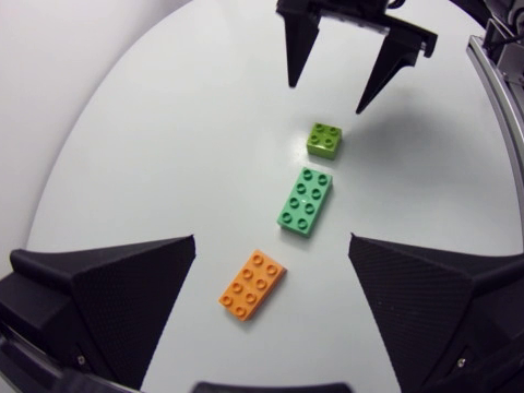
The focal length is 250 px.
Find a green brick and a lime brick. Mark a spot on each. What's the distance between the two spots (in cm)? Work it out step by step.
Green brick: pixel (306, 199), depth ~ 23.4 cm
Lime brick: pixel (324, 140), depth ~ 25.7 cm
Gap in the image plane ~ 6.4 cm
Depth gap = 25.7 - 23.4 = 2.3 cm
Distance = sqrt(gap in the image plane**2 + depth gap**2) = sqrt(6.4**2 + 2.3**2) = 6.8 cm
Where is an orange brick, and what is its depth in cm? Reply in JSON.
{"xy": [250, 283], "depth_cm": 20.8}
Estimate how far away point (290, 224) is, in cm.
22.6
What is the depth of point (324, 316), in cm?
19.6
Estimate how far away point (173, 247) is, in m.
0.090
